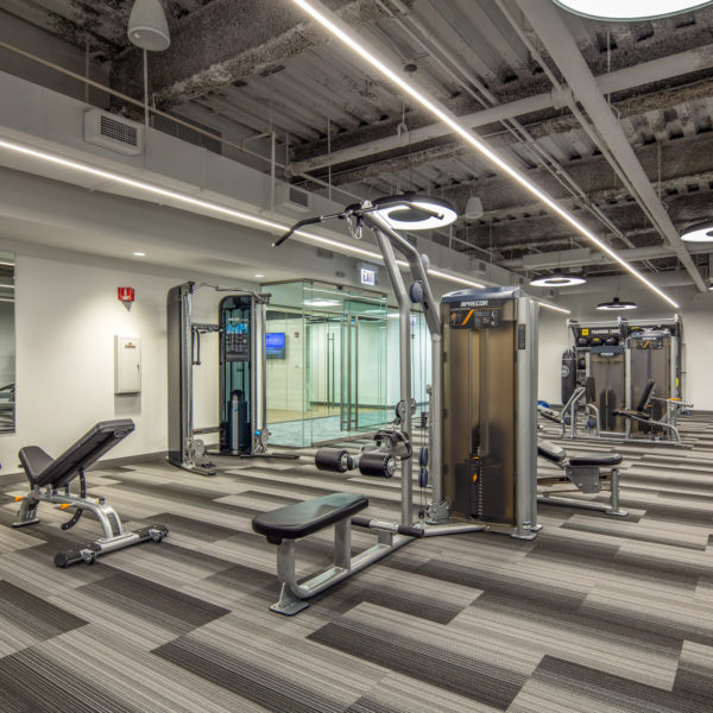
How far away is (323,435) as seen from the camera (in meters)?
9.27

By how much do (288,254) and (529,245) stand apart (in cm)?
570

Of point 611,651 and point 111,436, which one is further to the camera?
point 111,436

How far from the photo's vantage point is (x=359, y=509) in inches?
128

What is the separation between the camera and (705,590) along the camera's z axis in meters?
3.15

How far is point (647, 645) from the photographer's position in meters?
2.53

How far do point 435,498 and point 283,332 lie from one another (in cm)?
586

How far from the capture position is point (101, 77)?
530 cm

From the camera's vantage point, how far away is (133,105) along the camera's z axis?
5.00 m

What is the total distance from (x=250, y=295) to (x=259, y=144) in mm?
2018

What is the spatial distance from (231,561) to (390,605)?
123 cm

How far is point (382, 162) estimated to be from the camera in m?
6.69

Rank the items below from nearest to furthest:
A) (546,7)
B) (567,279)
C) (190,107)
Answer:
(546,7) → (190,107) → (567,279)

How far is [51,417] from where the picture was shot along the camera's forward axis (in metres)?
6.23

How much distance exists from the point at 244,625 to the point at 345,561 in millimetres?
780

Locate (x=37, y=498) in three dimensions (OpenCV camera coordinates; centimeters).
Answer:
(-256, 114, 425)

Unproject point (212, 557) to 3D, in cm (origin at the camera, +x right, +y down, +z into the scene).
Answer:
(-100, 139, 366)

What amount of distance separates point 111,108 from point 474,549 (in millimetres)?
5177

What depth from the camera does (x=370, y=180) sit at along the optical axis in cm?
823

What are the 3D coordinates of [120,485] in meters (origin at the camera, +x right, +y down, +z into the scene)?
(-2.60, 1.42, 5.84)

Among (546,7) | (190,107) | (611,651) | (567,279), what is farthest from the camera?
(567,279)

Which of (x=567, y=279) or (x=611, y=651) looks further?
(x=567, y=279)
